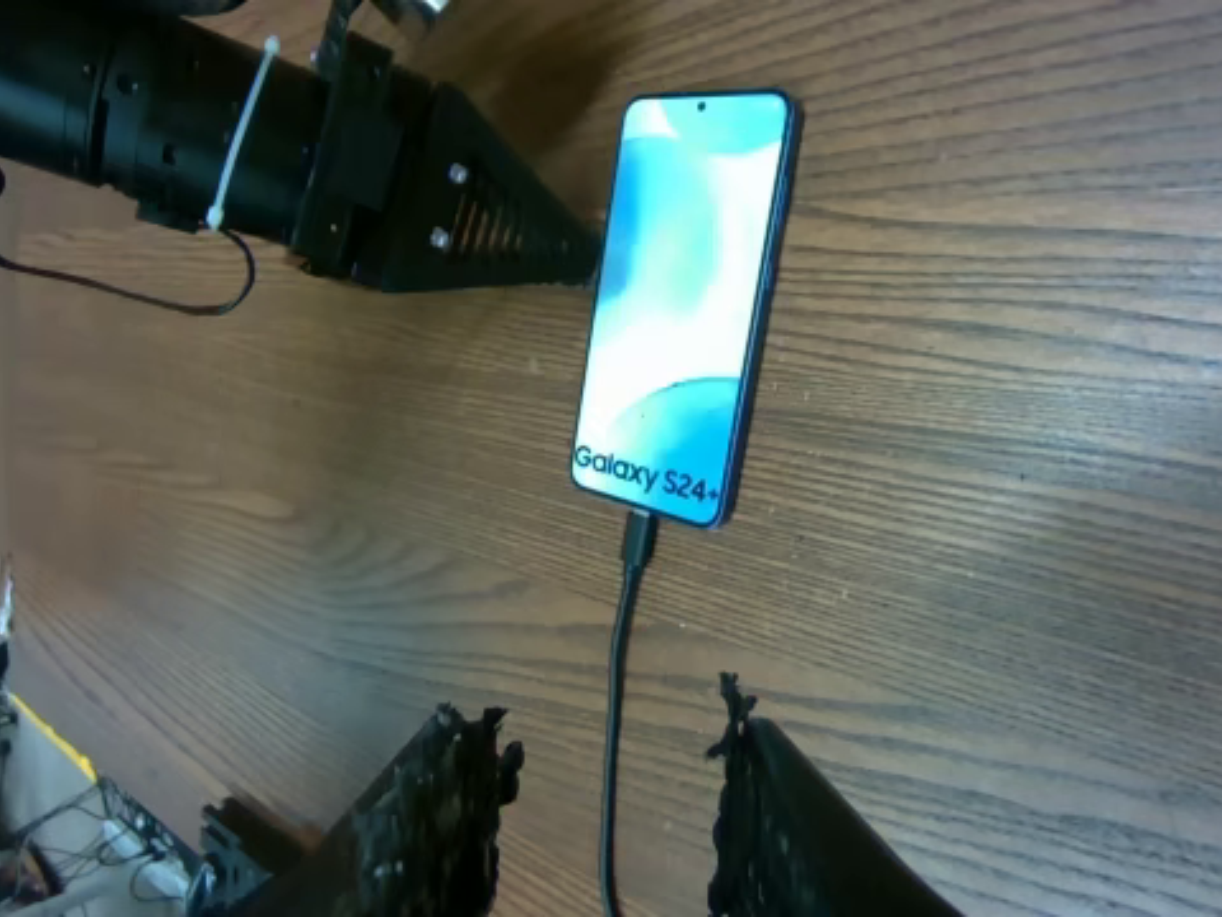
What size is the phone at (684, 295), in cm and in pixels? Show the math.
True size ≈ 15.7 cm
Edge pixels: (651, 510), (716, 92)
Size in the image = √((716 - 651)² + (510 - 92)²) = 423 px
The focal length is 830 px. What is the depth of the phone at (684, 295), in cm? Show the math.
Distance = focal length × true size / size in the image = 830 × 15.7 / 423 = 30.8 cm
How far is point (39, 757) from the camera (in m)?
2.706
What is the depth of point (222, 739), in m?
0.541
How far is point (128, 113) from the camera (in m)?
0.232
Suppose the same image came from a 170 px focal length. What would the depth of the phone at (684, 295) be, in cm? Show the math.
Distance = focal length × true size / size in the image = 170 × 15.7 / 423 = 6.3 cm
